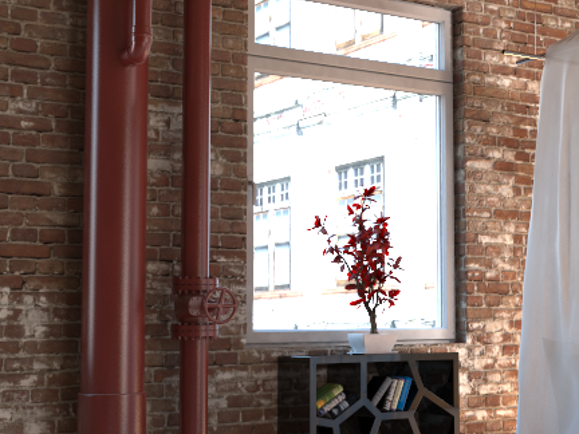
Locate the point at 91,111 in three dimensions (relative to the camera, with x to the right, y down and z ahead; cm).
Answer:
(-81, -43, 500)

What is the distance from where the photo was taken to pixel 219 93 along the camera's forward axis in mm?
5551

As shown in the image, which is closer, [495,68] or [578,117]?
[578,117]

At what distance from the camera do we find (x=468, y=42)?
6.31 m

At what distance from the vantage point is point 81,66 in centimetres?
523

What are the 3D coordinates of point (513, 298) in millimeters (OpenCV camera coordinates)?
(1220, 441, 6325)

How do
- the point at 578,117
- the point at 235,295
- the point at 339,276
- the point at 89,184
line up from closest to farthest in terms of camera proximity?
the point at 578,117 → the point at 89,184 → the point at 235,295 → the point at 339,276

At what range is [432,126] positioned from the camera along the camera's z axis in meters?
6.26

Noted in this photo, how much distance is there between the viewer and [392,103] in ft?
20.1

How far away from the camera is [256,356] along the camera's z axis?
18.1 feet

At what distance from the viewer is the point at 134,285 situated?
4.94 metres

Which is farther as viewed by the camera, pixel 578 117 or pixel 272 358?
pixel 272 358

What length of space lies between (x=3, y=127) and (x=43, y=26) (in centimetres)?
48

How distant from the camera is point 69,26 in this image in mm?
5220

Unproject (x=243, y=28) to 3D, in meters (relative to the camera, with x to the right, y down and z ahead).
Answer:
(-0.22, -0.89, 5.64)

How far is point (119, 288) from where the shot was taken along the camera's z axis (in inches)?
193

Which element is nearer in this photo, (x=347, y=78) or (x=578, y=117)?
(x=578, y=117)

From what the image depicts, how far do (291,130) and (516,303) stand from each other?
1596 millimetres

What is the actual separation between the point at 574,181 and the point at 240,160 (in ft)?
5.54

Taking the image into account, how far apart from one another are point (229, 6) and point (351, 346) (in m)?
1.71

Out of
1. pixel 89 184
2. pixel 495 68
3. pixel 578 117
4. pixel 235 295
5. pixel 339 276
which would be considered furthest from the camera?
pixel 495 68

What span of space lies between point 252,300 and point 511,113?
187cm

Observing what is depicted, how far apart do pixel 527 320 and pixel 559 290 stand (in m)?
0.20
